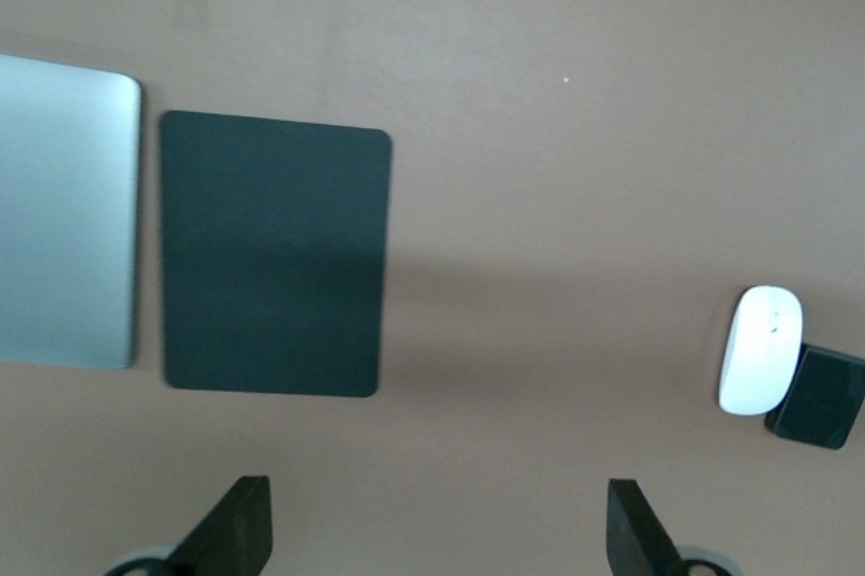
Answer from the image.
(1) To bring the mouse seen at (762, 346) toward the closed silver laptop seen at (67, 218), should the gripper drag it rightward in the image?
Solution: no
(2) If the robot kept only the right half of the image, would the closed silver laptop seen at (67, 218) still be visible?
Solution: no
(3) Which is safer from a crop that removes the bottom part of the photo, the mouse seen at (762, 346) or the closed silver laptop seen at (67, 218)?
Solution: the closed silver laptop
